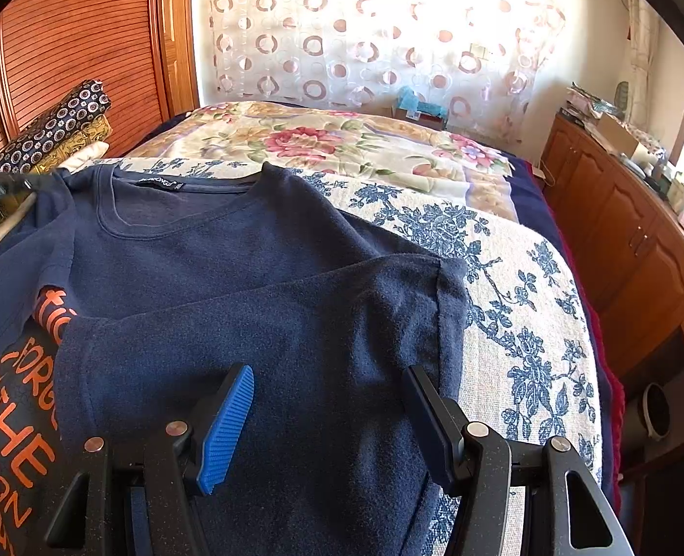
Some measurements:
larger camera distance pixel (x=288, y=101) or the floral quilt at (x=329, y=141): Pixel (x=288, y=101).
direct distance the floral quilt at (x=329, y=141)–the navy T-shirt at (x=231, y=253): 0.875 m.
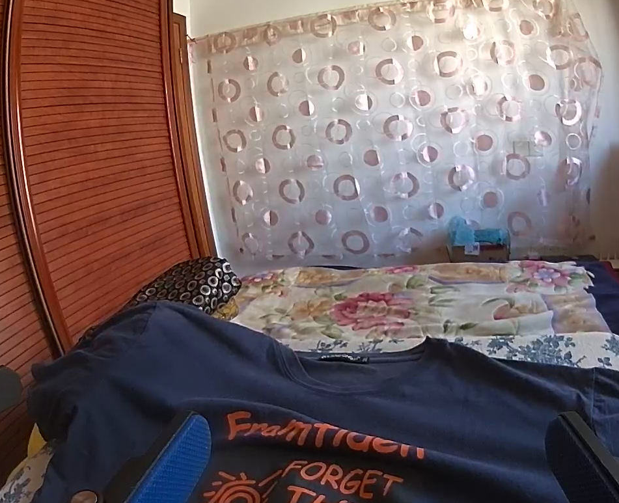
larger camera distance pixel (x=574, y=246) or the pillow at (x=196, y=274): Pixel (x=574, y=246).
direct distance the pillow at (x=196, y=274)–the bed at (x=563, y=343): 0.484 m.
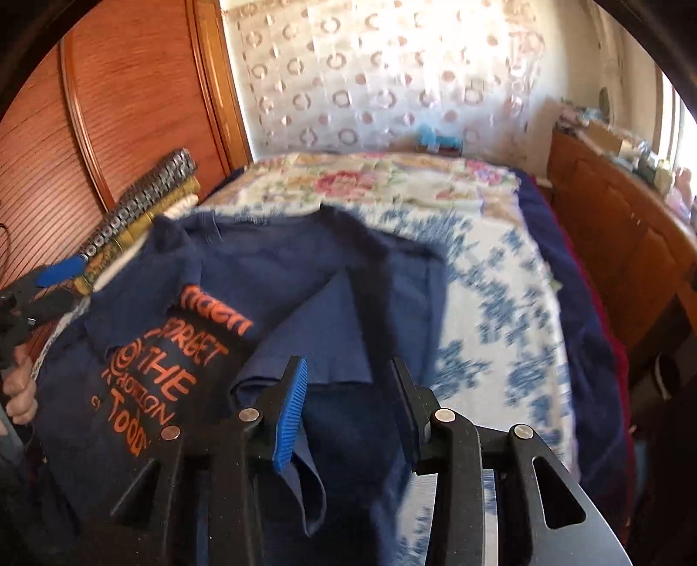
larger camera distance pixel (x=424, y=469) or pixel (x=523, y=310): Pixel (x=523, y=310).
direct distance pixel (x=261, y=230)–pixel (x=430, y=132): 1.738 m.
